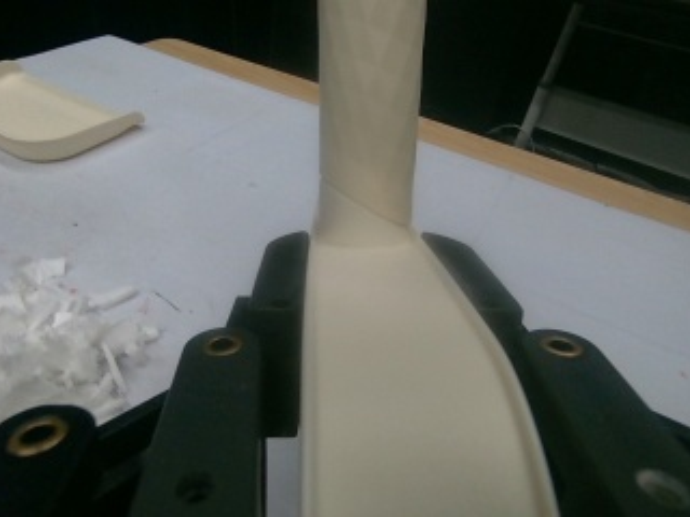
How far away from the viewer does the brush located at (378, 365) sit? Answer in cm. 7.5 cm or so.
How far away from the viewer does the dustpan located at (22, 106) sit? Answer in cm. 40.3 cm or so.
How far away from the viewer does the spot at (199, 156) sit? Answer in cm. 37.9 cm or so.
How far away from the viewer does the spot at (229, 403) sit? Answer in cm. 6.0 cm or so.
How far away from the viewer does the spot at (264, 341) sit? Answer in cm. 7.9 cm or so.
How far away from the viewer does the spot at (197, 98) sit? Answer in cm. 46.0 cm or so.
